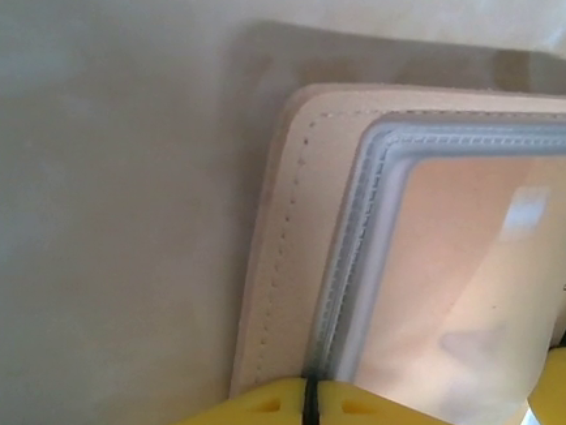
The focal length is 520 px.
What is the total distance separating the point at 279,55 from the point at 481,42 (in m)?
0.035

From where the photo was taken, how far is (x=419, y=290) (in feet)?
0.294

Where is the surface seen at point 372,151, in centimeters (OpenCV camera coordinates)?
(1.3, -0.9, 7.4)

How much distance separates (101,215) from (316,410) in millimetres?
42

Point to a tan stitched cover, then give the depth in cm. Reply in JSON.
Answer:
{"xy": [278, 239], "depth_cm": 7.6}

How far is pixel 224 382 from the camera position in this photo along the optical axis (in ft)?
0.290

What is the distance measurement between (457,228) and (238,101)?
0.144 feet

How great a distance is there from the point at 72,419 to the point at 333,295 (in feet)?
0.144

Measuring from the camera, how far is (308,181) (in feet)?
0.239

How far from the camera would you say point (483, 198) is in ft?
0.280

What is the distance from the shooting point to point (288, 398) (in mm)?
81

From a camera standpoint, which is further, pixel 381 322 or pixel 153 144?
pixel 381 322

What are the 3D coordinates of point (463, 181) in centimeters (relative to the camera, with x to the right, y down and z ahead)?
(2.9, -0.5, 8.2)

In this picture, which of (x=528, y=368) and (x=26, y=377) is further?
(x=528, y=368)

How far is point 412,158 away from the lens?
0.076 meters

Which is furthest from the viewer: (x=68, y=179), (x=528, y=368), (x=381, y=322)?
(x=528, y=368)

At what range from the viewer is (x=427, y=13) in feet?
0.242

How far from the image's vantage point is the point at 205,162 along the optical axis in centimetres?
6.9
